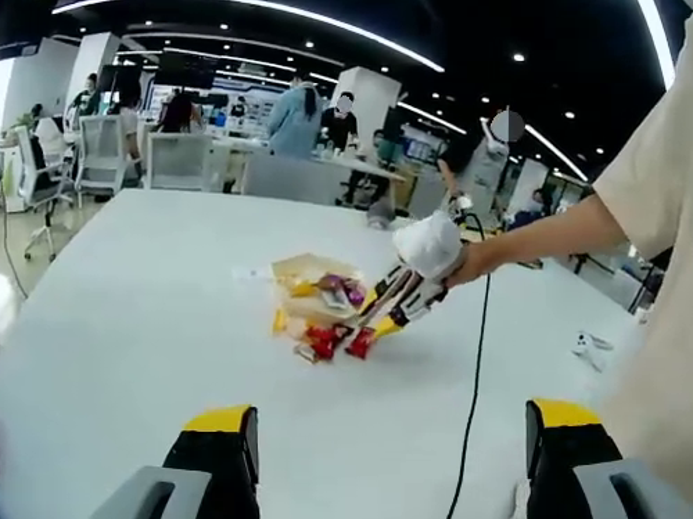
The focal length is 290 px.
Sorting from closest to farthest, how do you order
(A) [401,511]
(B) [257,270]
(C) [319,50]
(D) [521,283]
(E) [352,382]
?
(A) [401,511]
(E) [352,382]
(B) [257,270]
(D) [521,283]
(C) [319,50]

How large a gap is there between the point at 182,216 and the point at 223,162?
190.6 centimetres

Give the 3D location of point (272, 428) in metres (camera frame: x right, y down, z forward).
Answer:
(-0.090, 0.189, 0.288)

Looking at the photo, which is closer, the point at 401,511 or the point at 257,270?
the point at 401,511

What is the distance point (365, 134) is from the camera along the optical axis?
513.3 cm

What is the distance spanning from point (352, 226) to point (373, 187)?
3.278 meters

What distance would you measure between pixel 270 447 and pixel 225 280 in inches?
13.74

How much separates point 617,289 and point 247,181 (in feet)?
17.522

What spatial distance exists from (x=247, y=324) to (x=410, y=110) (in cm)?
609.8

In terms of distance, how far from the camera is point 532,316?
0.732 m

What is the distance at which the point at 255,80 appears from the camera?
5347 mm

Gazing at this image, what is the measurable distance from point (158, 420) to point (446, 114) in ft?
21.213

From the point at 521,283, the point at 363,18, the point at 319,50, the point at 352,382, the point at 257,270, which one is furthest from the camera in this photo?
the point at 319,50

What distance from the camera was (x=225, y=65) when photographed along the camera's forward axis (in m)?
5.030

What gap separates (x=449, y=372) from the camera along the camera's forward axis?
17.46 inches

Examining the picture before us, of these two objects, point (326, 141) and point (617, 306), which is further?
point (326, 141)

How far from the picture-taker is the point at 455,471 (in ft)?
0.882

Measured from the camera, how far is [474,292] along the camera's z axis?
30.71 inches

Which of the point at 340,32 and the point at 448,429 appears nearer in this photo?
the point at 448,429

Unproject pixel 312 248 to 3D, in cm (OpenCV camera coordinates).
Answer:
(-9.0, -2.9, 77.7)

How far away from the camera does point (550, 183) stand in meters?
4.610

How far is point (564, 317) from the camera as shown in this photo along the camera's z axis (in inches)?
30.60

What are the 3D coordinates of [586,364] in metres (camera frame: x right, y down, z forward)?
(0.614, 0.274, 0.535)
